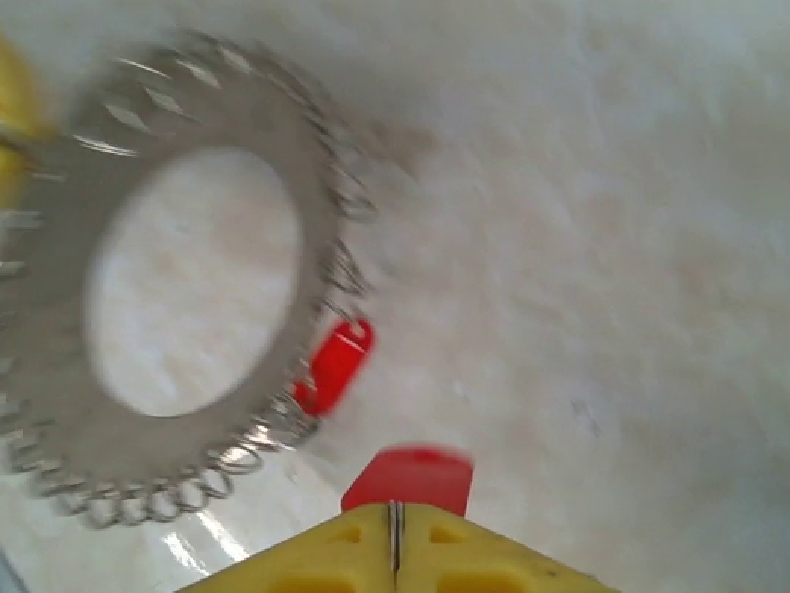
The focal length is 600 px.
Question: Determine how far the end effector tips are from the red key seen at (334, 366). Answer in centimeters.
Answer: I estimate 17.5 cm.

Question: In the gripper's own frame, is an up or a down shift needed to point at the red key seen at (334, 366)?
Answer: It's down.

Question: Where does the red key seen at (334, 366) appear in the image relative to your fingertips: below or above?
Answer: In the image, the red key seen at (334, 366) is above the fingertips.

